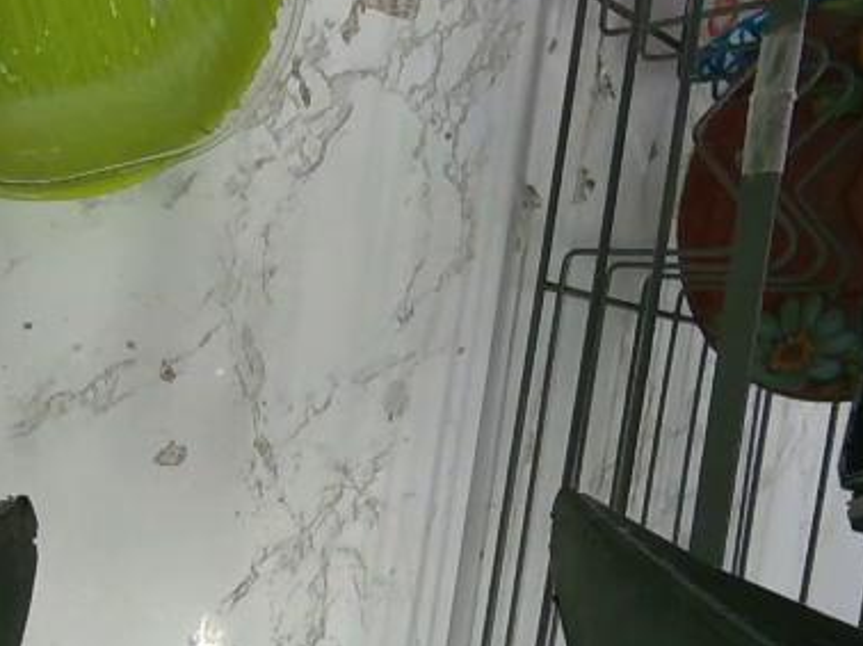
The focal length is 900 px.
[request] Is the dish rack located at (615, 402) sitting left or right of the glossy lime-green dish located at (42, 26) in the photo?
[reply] right
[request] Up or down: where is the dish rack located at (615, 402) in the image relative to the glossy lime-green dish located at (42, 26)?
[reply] down
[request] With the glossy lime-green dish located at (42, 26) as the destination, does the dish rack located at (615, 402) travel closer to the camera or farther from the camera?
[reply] closer
